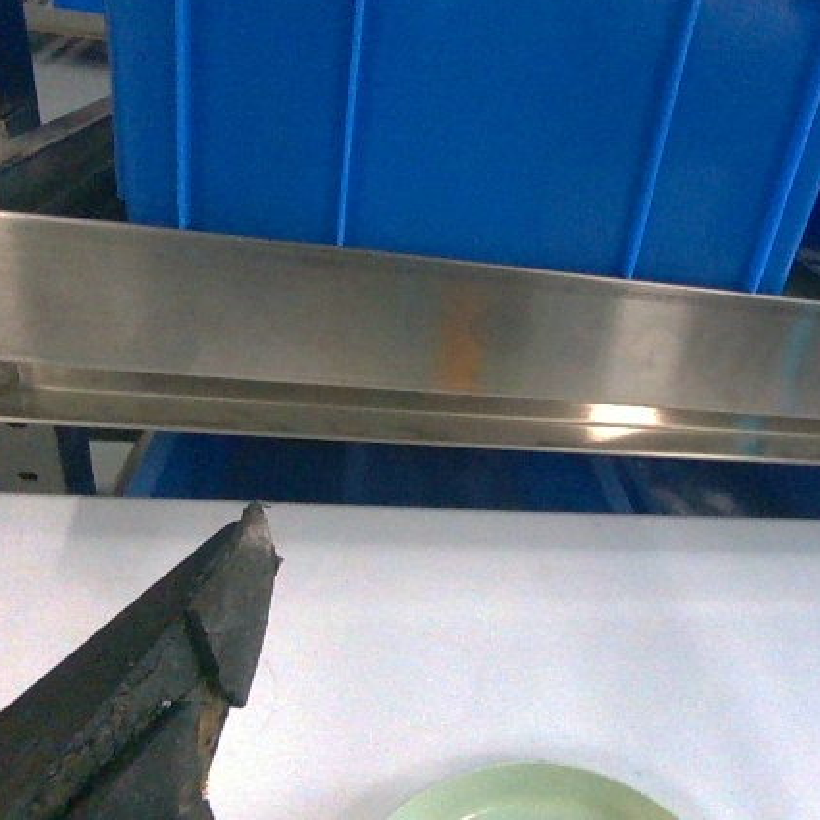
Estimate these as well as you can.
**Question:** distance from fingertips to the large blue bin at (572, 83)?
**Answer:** About 265 mm straight-line.

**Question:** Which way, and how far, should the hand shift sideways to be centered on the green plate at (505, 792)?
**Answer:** About 14 mm left.

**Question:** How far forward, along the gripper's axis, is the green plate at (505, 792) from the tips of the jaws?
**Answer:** 114 mm along the approach axis.

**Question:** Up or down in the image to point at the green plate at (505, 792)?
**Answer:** Down, in the image.

